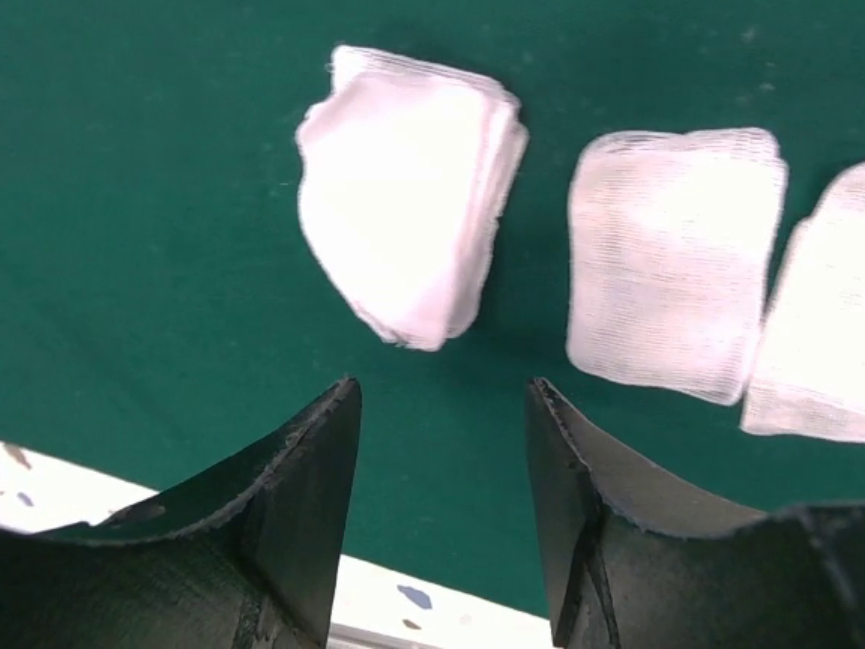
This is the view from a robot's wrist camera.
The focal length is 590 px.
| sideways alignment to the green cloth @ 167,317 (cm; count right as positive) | -10 |
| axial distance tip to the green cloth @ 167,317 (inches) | 2 |
